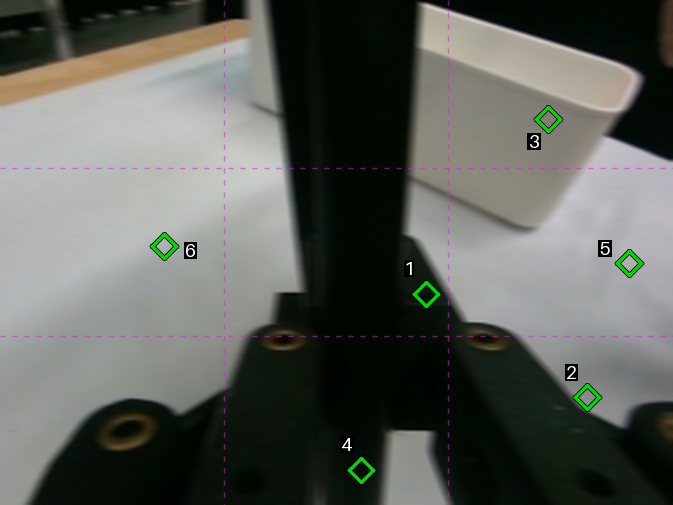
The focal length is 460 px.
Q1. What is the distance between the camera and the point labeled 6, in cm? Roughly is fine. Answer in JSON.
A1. {"answer_cm": 26}

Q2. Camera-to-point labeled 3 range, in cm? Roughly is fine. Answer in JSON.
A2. {"answer_cm": 27}

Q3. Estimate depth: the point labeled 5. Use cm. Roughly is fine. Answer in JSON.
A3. {"answer_cm": 33}

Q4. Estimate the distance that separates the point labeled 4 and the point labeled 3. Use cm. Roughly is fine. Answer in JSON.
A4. {"answer_cm": 25}

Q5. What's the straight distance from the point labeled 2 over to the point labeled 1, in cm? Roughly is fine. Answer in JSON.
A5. {"answer_cm": 19}

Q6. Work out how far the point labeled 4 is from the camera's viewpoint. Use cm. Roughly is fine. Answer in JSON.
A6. {"answer_cm": 9}

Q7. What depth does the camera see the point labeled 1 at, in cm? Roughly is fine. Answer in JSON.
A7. {"answer_cm": 9}

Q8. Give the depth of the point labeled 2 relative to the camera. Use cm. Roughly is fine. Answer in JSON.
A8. {"answer_cm": 24}

